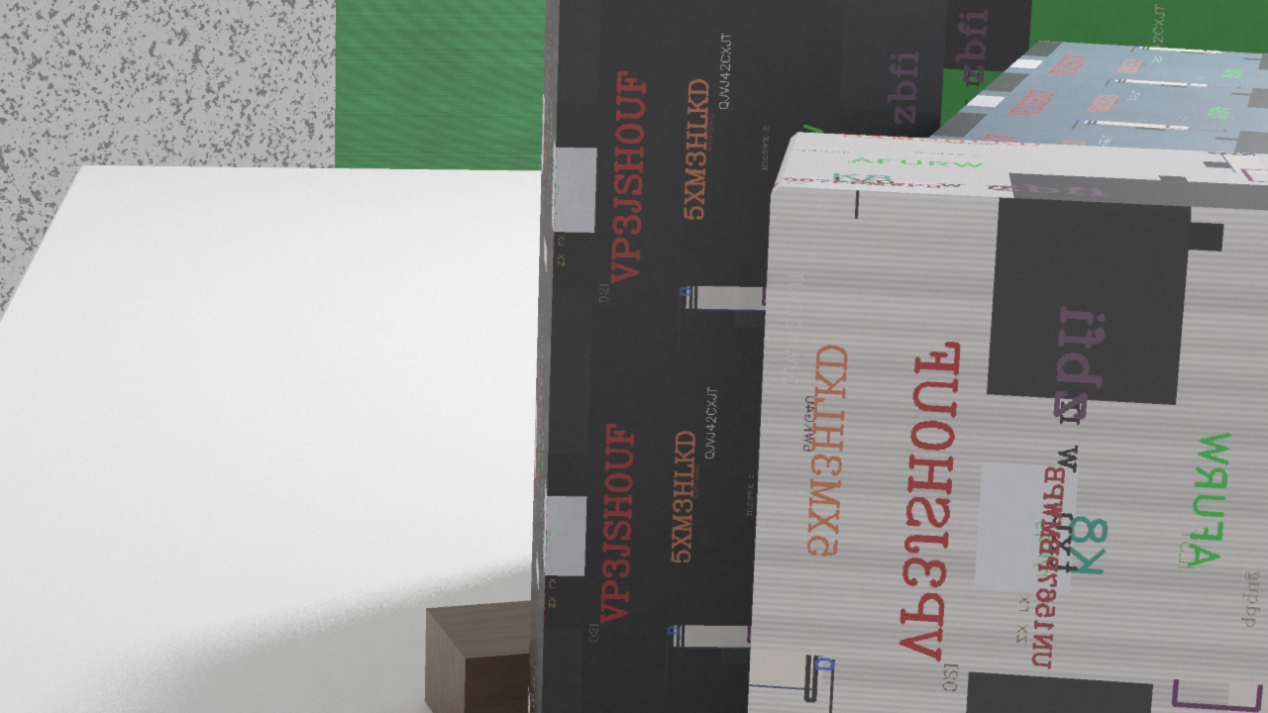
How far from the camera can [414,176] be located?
1.31 m

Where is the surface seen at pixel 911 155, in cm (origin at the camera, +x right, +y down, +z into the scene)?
(3.0, -2.2, 28.3)

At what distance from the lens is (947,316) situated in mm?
261

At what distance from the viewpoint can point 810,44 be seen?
45.8 cm

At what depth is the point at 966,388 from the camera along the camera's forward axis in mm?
262

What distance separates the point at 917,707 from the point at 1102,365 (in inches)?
1.60

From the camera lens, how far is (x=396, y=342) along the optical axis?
947mm

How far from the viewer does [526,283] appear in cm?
105.8

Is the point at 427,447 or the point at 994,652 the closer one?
the point at 994,652

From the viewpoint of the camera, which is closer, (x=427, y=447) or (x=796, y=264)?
(x=796, y=264)

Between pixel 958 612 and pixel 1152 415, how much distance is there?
0.03 meters

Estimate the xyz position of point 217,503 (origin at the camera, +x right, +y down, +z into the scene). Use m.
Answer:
(-0.118, 0.042, 0.740)

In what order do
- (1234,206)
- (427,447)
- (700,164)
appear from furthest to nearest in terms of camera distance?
(427,447) → (700,164) → (1234,206)

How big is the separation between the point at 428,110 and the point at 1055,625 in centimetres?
154.1

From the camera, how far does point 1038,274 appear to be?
259 millimetres

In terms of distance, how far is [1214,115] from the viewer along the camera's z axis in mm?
477

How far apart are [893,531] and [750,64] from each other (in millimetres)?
204

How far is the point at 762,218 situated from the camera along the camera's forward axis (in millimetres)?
464

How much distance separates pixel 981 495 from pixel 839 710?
0.03m

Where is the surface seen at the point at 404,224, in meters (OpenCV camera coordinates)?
(-0.103, -0.060, 1.179)

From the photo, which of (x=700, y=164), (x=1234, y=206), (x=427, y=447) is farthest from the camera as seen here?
(x=427, y=447)

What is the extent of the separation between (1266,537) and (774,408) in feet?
0.17
